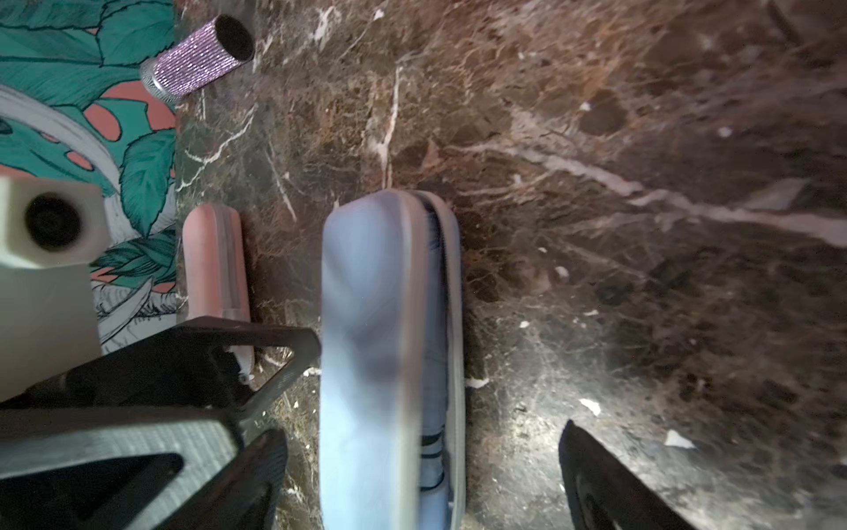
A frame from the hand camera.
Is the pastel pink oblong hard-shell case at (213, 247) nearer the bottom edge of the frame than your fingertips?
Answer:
No.
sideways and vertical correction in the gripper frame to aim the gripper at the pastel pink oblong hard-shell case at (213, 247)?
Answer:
It's 20.8 centimetres to the left and 2.4 centimetres down in the gripper's frame.
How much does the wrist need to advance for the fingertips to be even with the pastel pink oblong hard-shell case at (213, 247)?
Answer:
Around 21.1 centimetres to go.
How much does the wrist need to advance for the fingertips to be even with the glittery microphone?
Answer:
Around 27.9 centimetres to go.
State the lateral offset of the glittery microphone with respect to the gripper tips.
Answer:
Close to 19.8 centimetres to the left.
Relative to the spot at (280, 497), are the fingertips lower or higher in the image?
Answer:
The fingertips are higher in the image.
